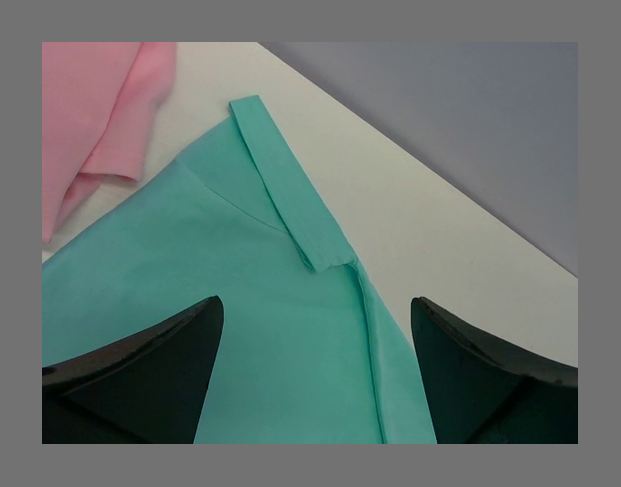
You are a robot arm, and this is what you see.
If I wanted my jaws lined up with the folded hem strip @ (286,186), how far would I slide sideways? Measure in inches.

left 1.4

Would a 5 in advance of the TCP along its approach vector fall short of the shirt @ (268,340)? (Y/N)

N

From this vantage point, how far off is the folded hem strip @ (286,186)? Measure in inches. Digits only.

12.5

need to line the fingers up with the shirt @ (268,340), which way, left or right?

left

